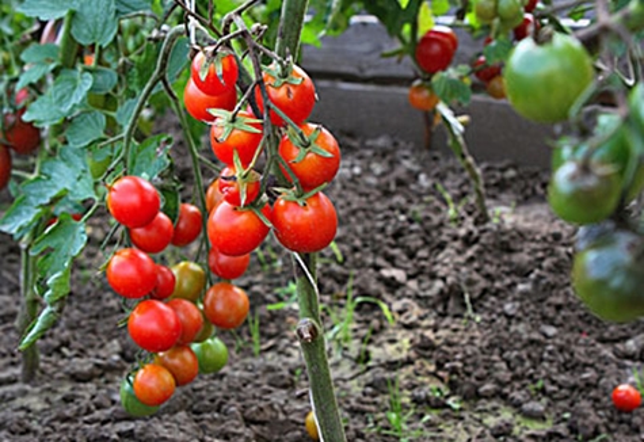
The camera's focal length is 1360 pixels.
Operator: Which one's nearer, the ripe red tomato near <311, 157> or the green leaf near <60, 246>?
Robot: the ripe red tomato
Operator: Estimate depth: the green stem near <27, 312>. (Unit: centimeters)
Robot: 114.4 centimetres
Operator: Please give distance of the ripe red tomato near <311, 157> from the cluster of tomatoes near <166, 298>. (Unit: centimeters)
Robot: 25.7 centimetres
